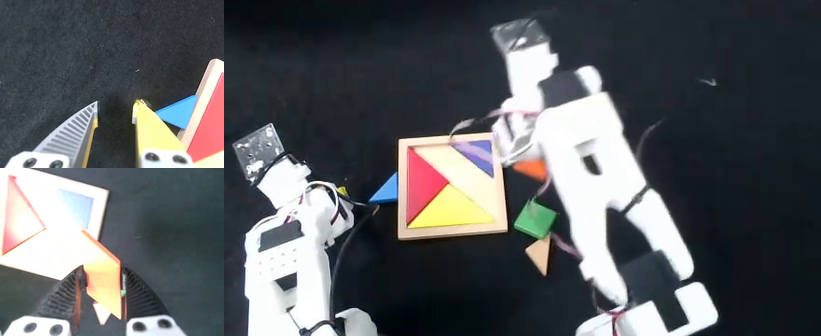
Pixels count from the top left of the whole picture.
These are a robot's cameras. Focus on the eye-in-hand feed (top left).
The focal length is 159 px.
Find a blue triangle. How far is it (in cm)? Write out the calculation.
Location: (176, 111)
Edges: (175, 102), (186, 127)
Span in pixels = √((186 − 175)² + (127 − 102)²) = 27 px
Real span ≈ 2.5 cm
Distance from the camera = focal length × real span ÷ span in pixels = 159 × 2.5 ÷ 27 = 14.7 cm
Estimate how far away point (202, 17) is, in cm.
15.7
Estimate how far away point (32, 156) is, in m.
0.071
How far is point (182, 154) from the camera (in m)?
0.081
